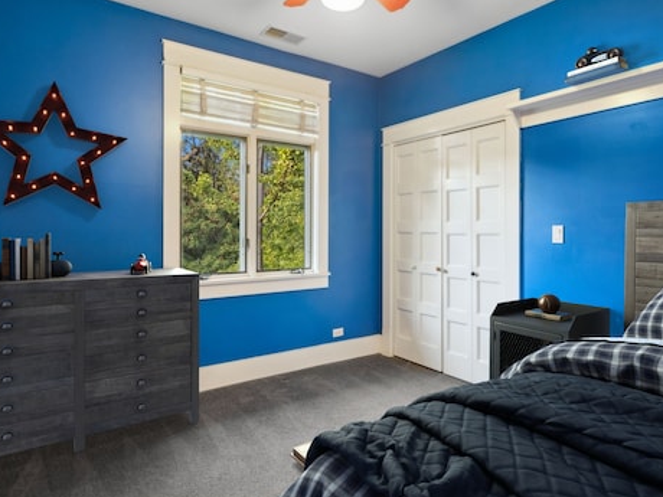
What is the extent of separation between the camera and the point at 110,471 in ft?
7.34

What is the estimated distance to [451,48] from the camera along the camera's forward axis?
3533mm

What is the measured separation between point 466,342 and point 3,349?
3016 millimetres

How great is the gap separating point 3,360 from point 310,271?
2.25 metres

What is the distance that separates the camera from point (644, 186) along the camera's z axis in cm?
241

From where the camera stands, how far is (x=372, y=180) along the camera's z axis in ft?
13.9

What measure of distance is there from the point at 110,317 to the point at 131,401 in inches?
20.0

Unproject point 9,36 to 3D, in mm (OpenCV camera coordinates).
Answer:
(-1913, -1263, 2619)

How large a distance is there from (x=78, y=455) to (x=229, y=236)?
1752 millimetres

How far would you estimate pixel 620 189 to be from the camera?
99.3 inches

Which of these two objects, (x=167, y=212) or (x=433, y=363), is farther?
(x=433, y=363)

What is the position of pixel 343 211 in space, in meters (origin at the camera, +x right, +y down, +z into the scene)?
(0.12, -0.36, 4.06)

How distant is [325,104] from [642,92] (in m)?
2.39

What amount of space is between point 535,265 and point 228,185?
2419 mm

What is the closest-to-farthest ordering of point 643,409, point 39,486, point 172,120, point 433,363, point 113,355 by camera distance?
point 643,409
point 39,486
point 113,355
point 172,120
point 433,363

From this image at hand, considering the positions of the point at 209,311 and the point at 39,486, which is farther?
the point at 209,311

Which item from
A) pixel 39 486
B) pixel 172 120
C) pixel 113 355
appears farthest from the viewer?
pixel 172 120

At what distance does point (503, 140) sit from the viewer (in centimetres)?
316

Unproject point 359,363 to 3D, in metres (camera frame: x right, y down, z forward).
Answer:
(0.26, 1.04, 3.96)

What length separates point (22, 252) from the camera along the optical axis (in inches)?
92.8

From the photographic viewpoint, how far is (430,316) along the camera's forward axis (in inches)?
150

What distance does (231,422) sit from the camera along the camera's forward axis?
2771mm

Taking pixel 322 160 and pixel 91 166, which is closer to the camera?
pixel 91 166
